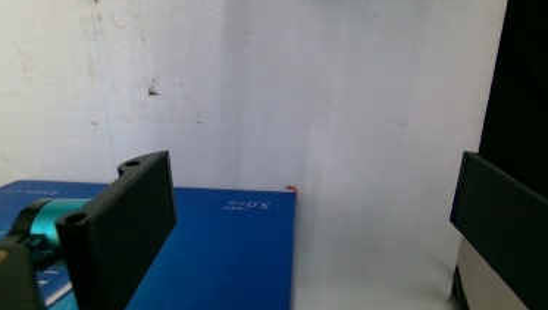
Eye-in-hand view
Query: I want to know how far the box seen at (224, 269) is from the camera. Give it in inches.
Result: 6.7 inches.
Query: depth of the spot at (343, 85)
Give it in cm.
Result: 23.9 centimeters.
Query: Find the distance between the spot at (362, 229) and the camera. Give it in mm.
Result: 269 millimeters.
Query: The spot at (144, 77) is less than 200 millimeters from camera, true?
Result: No.
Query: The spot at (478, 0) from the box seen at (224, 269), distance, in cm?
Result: 24.2 centimeters.
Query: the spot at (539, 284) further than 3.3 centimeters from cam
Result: Yes.
